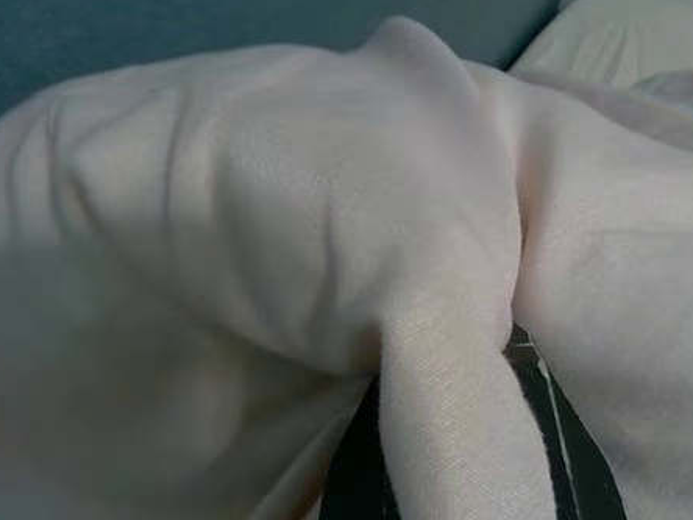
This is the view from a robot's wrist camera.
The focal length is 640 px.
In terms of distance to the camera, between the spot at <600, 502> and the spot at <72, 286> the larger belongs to the spot at <72, 286>.
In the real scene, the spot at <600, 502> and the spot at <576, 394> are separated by 2.4 cm, point to point.
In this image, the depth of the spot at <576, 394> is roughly 8.9 cm.
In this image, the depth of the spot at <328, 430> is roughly 9.5 cm.
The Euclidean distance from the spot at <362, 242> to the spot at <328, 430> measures 3.2 cm.
